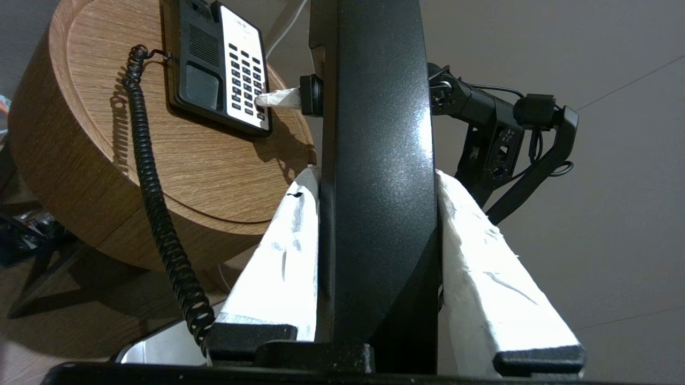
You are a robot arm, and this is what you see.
In this picture, how far from the camera is point x=565, y=302 in mm? Answer in JSON. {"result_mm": 856}
From this vantage point, how far off is point x=211, y=258 in mm? Answer in JSON. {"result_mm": 449}
How much distance separates the camera from point x=641, y=346 in mm? Answer in JSON. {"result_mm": 797}
What's the distance from my viewpoint to point x=60, y=191 in mm? Answer in JSON. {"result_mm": 384}
In three-dimensional space, how far apart are point x=641, y=346 and point x=578, y=204 in mm? Answer in JSON. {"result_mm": 361}
Who is nearer to the camera, point x=647, y=69 or point x=465, y=67? Answer in JSON. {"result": "point x=647, y=69"}
Along the viewing direction, how far away is point x=578, y=204 in mm? Answer in JSON. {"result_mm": 798}
